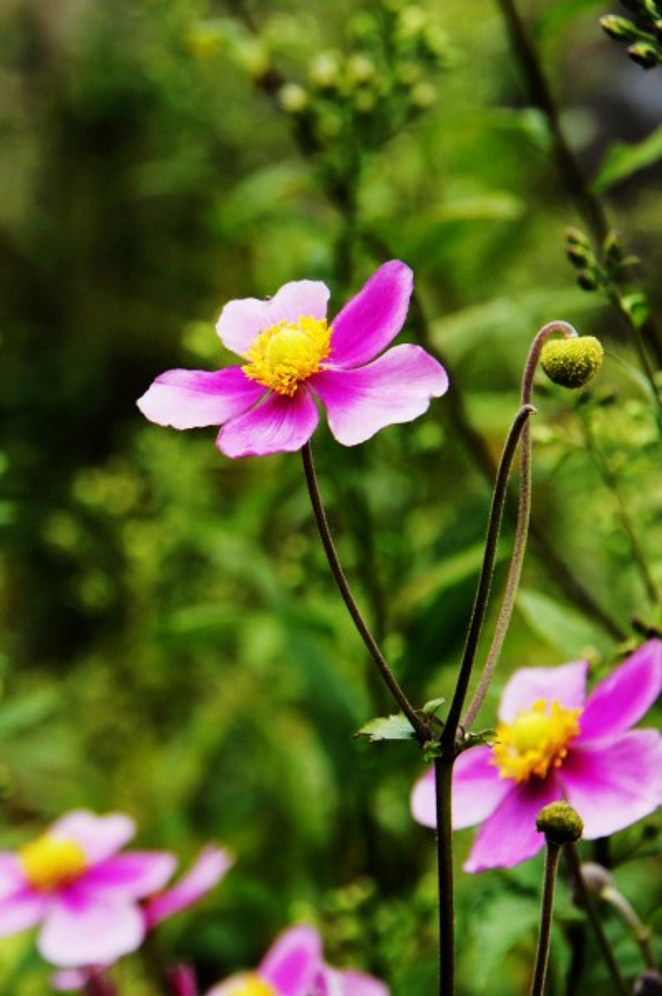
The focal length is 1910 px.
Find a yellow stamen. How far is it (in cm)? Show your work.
Position in the image: (289, 354)
Edges: (251, 379), (329, 327)
Span in pixels = √((329 − 251)² + (379 − 327)²) = 94 px
Actual span ≈ 1.8 cm
Distance = focal length × actual span ÷ span in pixels = 1910 × 1.8 ÷ 94 = 36.6 cm
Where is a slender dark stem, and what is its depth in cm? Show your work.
Position in the image: (485, 580)
Edges: (445, 752), (521, 407)
Span in pixels = √((521 − 445)² + (752 − 407)²) = 353 px
Actual span ≈ 6.1 cm
Distance = focal length × actual span ÷ span in pixels = 1910 × 6.1 ÷ 353 = 33.0 cm
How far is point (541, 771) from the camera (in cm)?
40.4
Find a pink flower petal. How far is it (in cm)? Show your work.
Position in the image: (379, 392)
Edges: (327, 412), (443, 369)
Span in pixels = √((443 − 327)² + (412 − 369)²) = 124 px
Actual span ≈ 2.3 cm
Distance = focal length × actual span ÷ span in pixels = 1910 × 2.3 ÷ 124 = 35.4 cm
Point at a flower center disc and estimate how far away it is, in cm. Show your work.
Position in the image: (535, 741)
Edges: (500, 769), (579, 709)
Span in pixels = √((579 − 500)² + (769 − 709)²) = 99 px
Actual span ≈ 2.1 cm
Distance = focal length × actual span ÷ span in pixels = 1910 × 2.1 ÷ 99 = 40.5 cm
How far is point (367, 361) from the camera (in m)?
0.37
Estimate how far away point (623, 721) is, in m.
0.40
